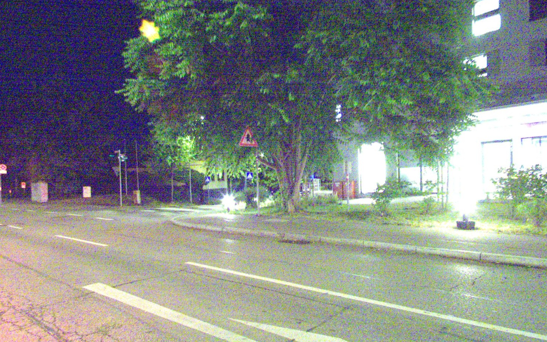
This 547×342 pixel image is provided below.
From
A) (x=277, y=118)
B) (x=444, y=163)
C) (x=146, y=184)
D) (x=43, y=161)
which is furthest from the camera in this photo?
(x=146, y=184)

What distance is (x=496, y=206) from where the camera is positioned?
1333 centimetres

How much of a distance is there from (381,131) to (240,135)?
16.8ft

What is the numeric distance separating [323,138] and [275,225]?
10.2 feet

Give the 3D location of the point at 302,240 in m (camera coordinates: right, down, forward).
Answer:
(0.71, 1.67, 8.59)

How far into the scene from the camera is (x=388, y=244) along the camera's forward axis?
24.0ft

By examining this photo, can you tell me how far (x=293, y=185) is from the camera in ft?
43.8

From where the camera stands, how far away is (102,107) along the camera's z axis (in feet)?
101

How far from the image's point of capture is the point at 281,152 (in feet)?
43.6

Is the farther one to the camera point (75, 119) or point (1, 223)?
point (75, 119)

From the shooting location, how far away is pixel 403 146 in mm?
12662

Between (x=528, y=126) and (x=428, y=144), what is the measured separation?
414 inches

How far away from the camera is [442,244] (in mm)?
7143

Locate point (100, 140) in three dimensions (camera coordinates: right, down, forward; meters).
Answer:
(-15.23, -2.63, 30.46)

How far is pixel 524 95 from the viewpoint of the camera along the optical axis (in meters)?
17.8

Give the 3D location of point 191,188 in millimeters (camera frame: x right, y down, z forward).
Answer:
(-9175, 1952, 38830)

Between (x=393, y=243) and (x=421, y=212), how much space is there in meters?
5.67

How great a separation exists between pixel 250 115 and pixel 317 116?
250cm

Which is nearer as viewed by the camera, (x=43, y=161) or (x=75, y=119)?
(x=43, y=161)

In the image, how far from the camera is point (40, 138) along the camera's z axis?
28220 mm

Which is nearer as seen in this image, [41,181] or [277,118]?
[277,118]

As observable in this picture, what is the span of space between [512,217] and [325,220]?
5.36m

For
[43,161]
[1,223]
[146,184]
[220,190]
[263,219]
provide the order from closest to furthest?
[263,219] < [1,223] < [43,161] < [146,184] < [220,190]
